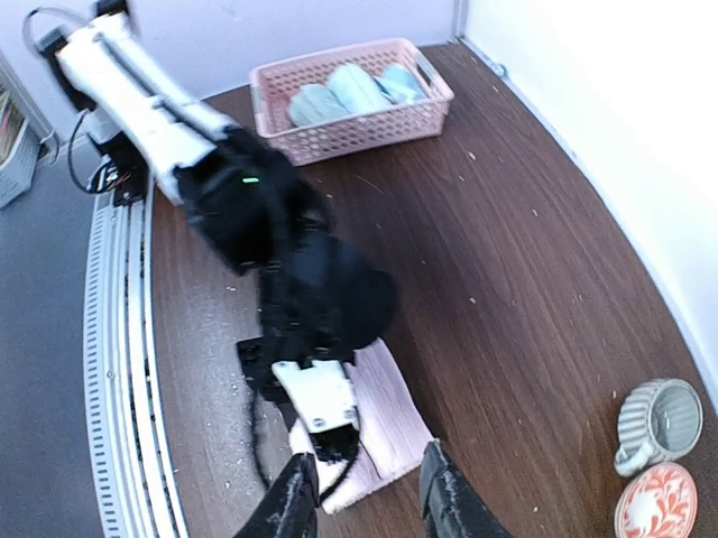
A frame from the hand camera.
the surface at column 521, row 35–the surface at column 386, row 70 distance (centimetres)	29
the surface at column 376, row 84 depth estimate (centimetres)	59
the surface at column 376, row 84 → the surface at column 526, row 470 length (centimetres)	60
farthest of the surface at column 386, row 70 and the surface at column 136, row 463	surface at column 386, row 70
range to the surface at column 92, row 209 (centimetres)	57
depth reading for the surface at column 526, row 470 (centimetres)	36
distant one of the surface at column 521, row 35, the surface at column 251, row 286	surface at column 521, row 35
